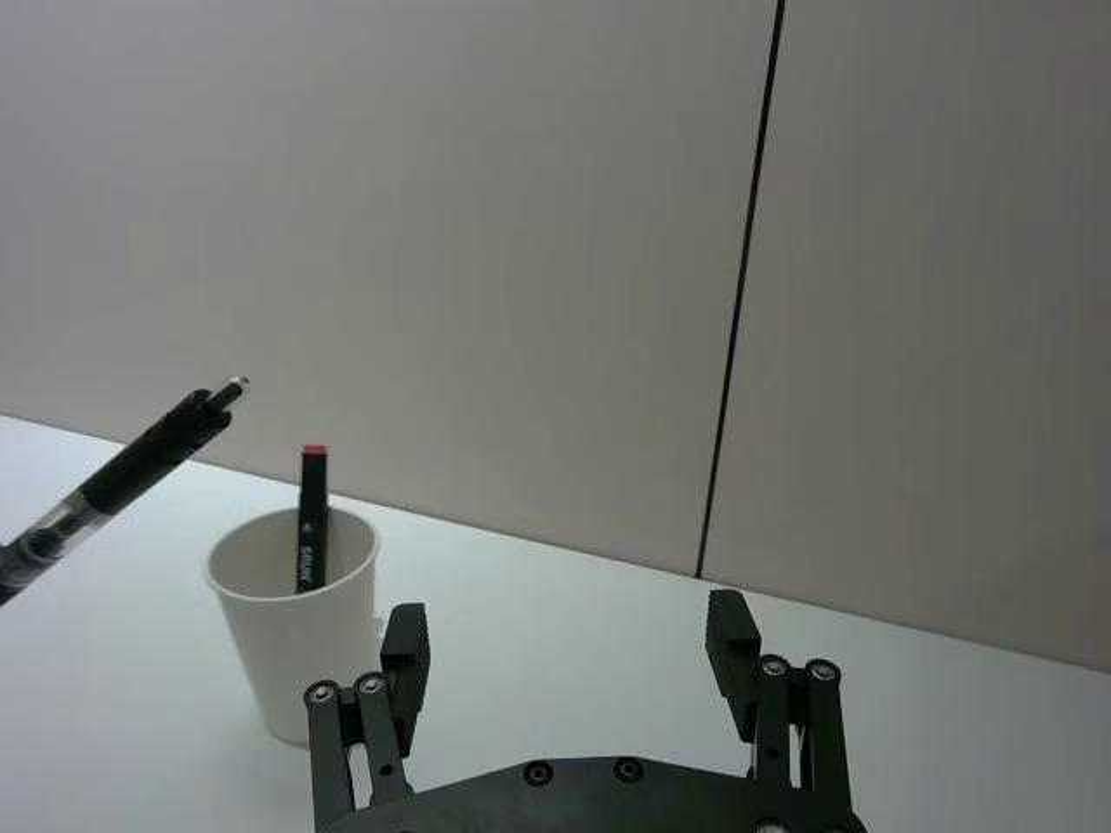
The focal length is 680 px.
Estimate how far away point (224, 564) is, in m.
0.40
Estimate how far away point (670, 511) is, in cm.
53.1
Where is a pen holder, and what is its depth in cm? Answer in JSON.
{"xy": [295, 641], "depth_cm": 37.1}
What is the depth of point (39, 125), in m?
0.54
